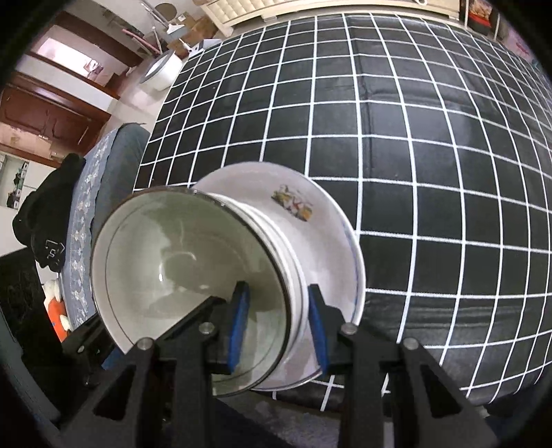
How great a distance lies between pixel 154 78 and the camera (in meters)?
0.95

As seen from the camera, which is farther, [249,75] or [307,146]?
[249,75]

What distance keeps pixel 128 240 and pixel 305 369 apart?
0.457 ft

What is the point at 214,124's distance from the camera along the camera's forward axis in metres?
0.25

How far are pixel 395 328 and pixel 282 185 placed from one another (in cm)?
14.6

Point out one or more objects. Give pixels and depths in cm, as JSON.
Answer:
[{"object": "bowl", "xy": [179, 262], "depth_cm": 13.0}, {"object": "white grid", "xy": [414, 138], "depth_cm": 15.2}]

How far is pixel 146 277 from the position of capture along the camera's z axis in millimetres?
123

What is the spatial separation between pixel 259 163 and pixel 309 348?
0.13 metres

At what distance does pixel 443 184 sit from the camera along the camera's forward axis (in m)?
0.14

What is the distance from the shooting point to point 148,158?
11.81 inches

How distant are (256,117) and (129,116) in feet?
6.49

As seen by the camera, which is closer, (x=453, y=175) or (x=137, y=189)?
(x=453, y=175)

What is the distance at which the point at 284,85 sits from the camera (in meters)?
0.21

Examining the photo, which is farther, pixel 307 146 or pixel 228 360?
pixel 307 146

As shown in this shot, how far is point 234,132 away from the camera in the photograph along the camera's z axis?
23.0 cm

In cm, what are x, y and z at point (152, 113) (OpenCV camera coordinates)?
(-89.4, -87.5, 114.8)

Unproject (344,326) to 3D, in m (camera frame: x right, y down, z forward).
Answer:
(0.027, 0.038, 0.076)

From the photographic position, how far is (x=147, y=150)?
1.008ft
